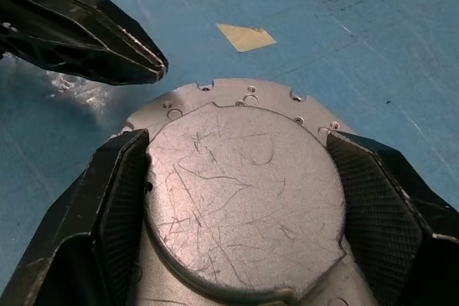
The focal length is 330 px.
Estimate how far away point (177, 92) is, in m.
0.12
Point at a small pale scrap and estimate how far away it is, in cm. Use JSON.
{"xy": [245, 39], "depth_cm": 19.2}
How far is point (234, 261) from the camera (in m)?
0.07
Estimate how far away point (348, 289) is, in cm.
7.5
